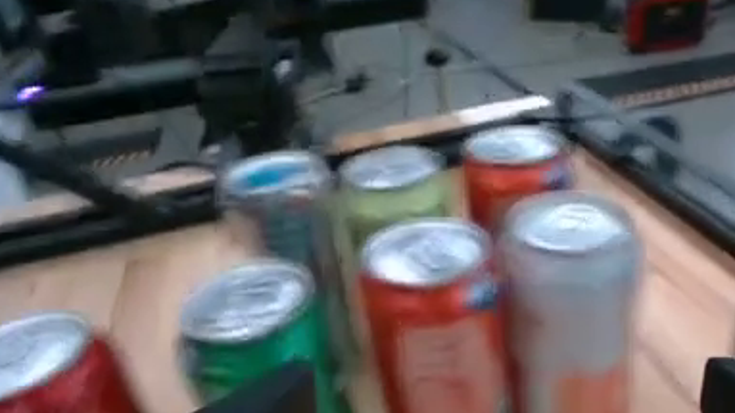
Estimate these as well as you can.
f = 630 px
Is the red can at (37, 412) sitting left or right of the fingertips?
Left
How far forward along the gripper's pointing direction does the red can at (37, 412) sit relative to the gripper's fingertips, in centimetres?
9.9 centimetres
